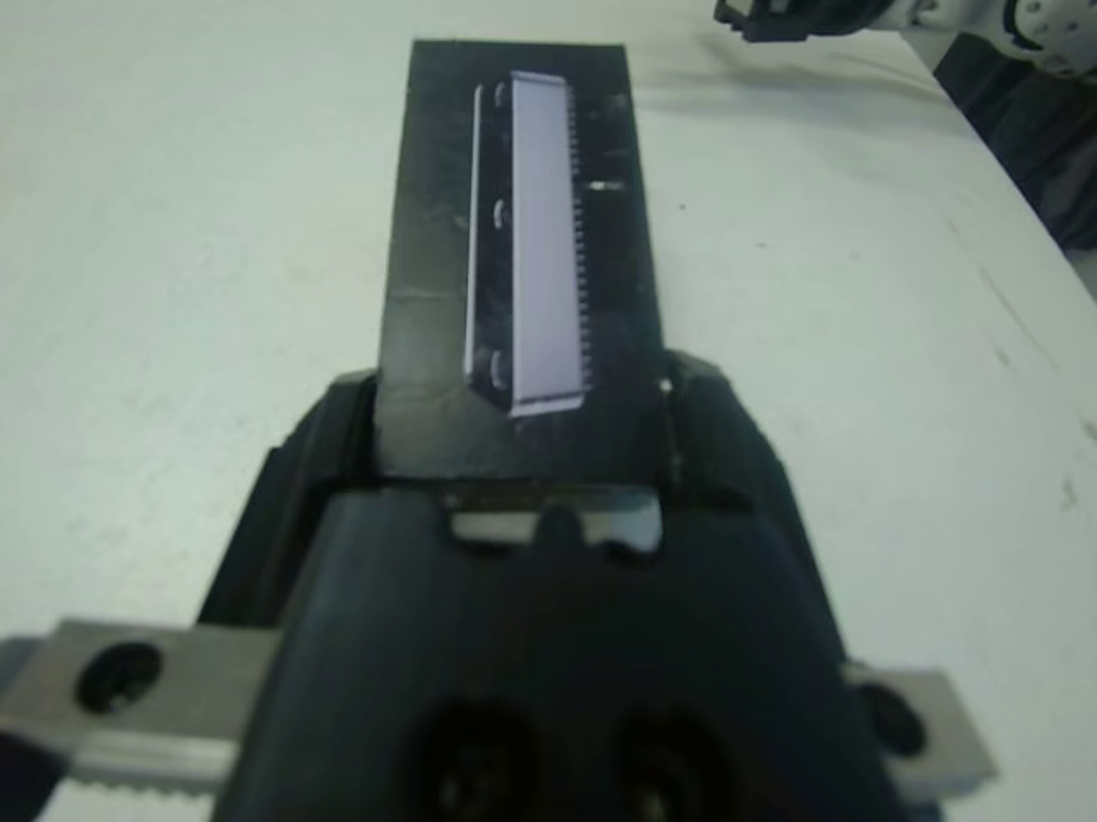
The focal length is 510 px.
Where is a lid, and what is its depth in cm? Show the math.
Location: (520, 257)
Edge pixels: (389, 259), (651, 266)
Apparent span = √((651 - 389)² + (266 - 259)²) = 262 px
Real span ≈ 5.4 cm
Distance from the camera = focal length · real span / apparent span = 510 · 5.4 / 262 = 10.5 cm
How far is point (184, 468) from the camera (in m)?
0.104
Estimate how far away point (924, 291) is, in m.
0.183
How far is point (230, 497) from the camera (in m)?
0.102
